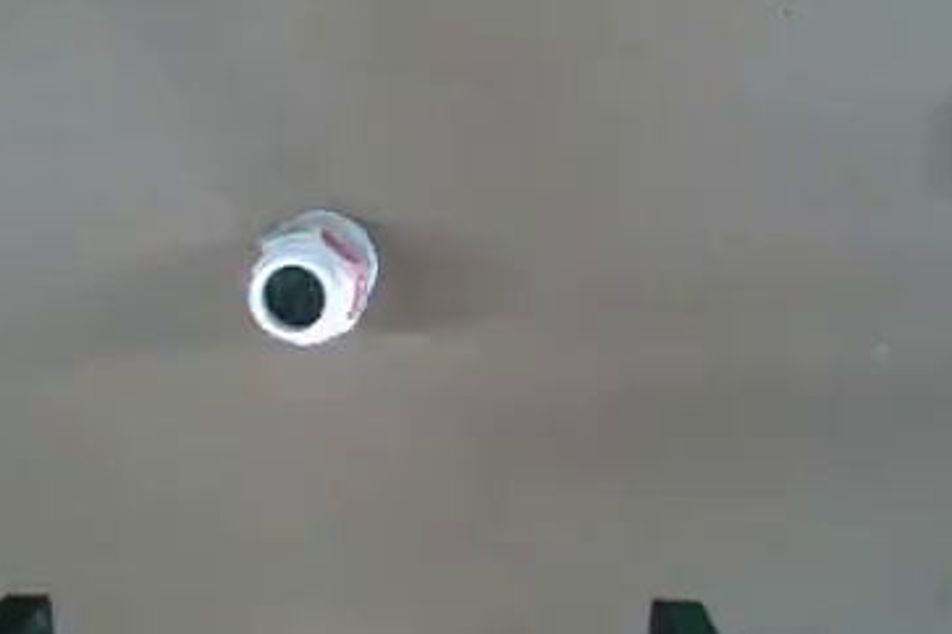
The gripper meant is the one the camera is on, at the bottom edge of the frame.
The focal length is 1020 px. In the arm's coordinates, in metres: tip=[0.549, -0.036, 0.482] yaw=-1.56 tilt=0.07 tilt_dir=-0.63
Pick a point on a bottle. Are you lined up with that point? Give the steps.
Bottle: pixel (308, 284)
Going straight down, the gripper lands at: (379, 313)
Gap right in the image ≈ -0.031 m
Gap up in the image ≈ 0.030 m
Image right, in the arm's axes = (cos(yaw), sin(yaw)) = (cos(-1.56), sin(-1.56)) = (0.011, -1.000)
Image up, in the arm's axes = (-sin(yaw), cos(yaw)) = (1.000, 0.011)
Move = gap right * image right + gap up * image up = -0.031 * (0.011, -1.000) + 0.030 * (1.000, 0.011) = (0.030, 0.031) m
New position = tip + move = (0.549, -0.036) + (0.030, 0.031) = (0.579, -0.005) m
Length of the move = sqrt(0.030^2 + 0.031^2) = 0.043 m
Lined up (within 0.02 m)? 0.043 >= 0.02, so no
